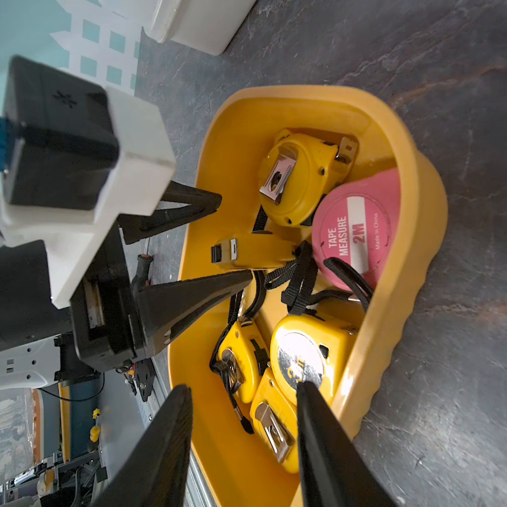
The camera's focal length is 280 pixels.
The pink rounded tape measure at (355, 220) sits one hundred eight millimetres from the gripper's fingertips.
